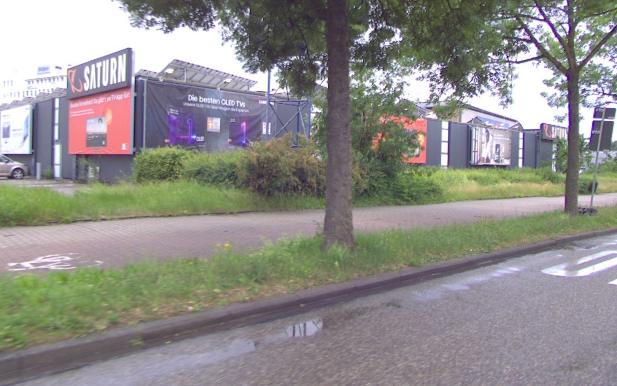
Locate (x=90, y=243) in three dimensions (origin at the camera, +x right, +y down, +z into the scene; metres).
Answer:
(-3.64, 0.82, 8.04)

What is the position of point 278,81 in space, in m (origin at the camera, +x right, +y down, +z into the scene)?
(-0.76, -2.65, 12.14)

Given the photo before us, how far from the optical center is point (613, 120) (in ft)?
51.2

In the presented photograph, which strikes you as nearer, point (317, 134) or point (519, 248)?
point (519, 248)

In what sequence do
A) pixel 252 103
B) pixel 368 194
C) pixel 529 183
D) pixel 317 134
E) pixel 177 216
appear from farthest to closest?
pixel 529 183, pixel 252 103, pixel 317 134, pixel 368 194, pixel 177 216

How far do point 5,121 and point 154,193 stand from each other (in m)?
29.7

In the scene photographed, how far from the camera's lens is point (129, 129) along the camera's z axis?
2141 centimetres

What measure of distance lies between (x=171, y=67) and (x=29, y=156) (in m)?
15.5

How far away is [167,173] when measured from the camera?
62.8ft

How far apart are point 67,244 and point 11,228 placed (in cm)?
205

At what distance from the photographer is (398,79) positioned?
20.4 metres

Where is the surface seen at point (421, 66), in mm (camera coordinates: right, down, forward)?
(3653, -3956, 16359)

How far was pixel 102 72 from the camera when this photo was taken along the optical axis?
22729 mm

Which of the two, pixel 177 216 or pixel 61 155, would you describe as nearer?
pixel 177 216

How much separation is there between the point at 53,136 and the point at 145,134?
1210cm

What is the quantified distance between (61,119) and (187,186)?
1825 centimetres

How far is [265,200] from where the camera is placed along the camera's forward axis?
14404mm

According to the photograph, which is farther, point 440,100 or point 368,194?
point 368,194

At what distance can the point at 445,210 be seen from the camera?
17.0 metres

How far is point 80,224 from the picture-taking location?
9878 millimetres

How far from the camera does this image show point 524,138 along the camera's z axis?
53.6 m

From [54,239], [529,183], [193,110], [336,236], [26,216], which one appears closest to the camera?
[336,236]

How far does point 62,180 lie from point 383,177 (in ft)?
60.0
